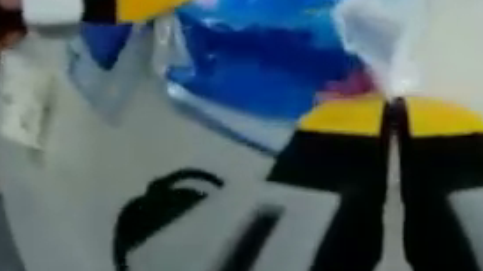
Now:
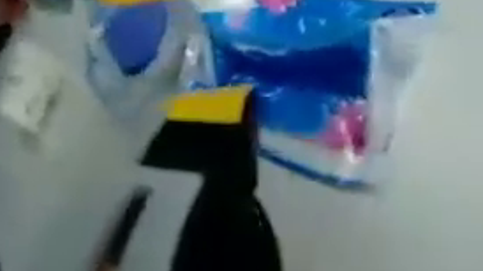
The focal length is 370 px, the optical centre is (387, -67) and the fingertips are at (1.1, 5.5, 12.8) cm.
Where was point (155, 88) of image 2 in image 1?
[132, 77]
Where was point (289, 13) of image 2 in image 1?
out of view
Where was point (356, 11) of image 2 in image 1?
out of view
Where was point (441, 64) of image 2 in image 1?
[435, 8]
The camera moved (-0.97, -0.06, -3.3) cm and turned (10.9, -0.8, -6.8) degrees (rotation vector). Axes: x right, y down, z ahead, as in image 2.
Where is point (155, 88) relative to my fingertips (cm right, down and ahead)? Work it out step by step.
In image 1: (132, 77)
Lens distortion: too large to triangulate
Depth by eye ~ 21.8 cm
Right of the camera ~ -17.3 cm
Down from the camera ~ 11.6 cm
From the fingertips = (right, down, depth) - fingertips = (-17.3, 11.6, 21.8) - (1.1, 5.5, 12.8) = (-18.4, 6.1, 9.0) cm
Is that point where the fingertips would close? no
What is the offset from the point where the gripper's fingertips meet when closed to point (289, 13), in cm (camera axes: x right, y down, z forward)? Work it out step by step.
In image 1: out of view, so can't triangulate
Depth by eye ~ 21.8 cm
Right of the camera ~ -6.0 cm
Down from the camera ~ 4.9 cm
From the fingertips = (right, down, depth) - fingertips = (-6.0, 4.9, 21.8) - (1.1, 5.5, 12.8) = (-7.1, -0.6, 9.0) cm
Is that point where the fingertips would close? no
